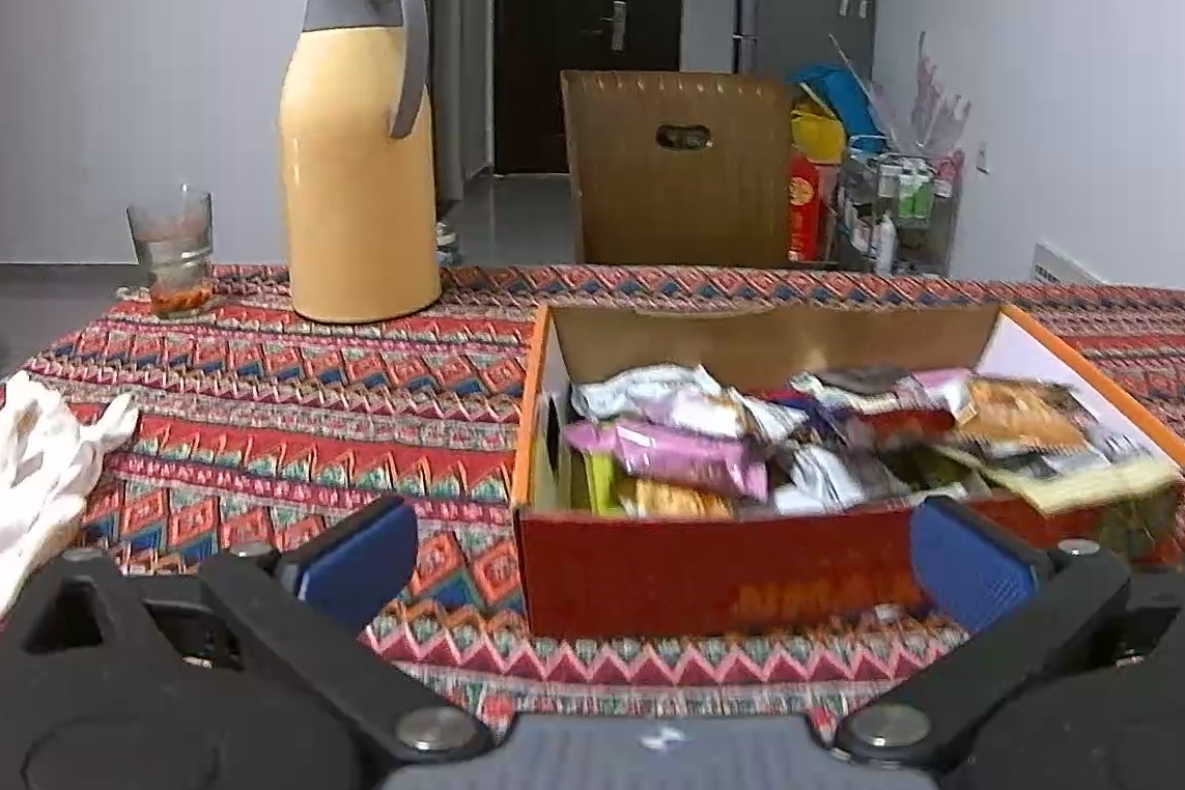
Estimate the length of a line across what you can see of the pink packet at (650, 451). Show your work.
True size: about 9.5 cm
Edges: (563, 435), (766, 473)
Size in pixels = sqrt((766 - 563)^2 + (473 - 435)^2) = 207 px
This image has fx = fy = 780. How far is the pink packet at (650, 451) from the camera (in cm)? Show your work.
Distance from the camera = focal length * true size / size in pixels = 780 * 9.5 / 207 = 35.8 cm
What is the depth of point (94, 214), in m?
2.656
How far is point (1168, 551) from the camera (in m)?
0.352
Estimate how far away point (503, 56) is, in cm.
465.5
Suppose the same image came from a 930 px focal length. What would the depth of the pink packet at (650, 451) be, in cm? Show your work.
Distance from the camera = focal length * true size / size in pixels = 930 * 9.5 / 207 = 42.7 cm
